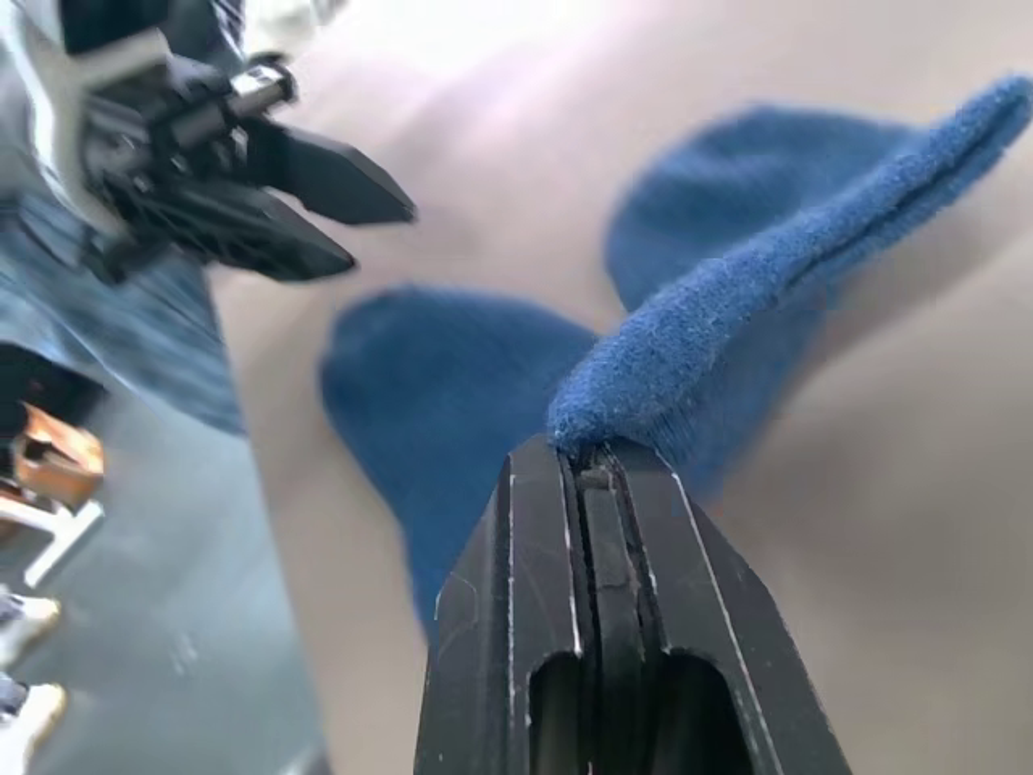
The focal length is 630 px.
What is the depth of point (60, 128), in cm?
21.0
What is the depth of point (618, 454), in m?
0.081
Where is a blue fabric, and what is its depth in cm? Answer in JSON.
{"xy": [777, 168], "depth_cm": 18.0}
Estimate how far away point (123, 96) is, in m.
0.209
